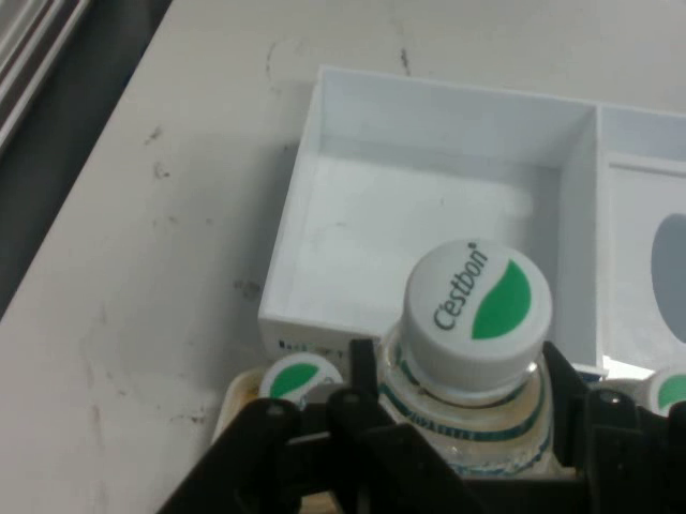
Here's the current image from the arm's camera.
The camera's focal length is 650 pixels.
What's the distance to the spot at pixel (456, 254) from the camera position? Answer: 15.5 centimeters
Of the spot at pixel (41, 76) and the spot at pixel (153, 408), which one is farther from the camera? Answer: The spot at pixel (41, 76)
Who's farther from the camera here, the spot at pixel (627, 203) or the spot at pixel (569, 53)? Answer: The spot at pixel (569, 53)
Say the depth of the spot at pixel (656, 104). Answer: 54.7 centimeters
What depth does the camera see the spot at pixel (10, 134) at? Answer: 62.4 centimeters
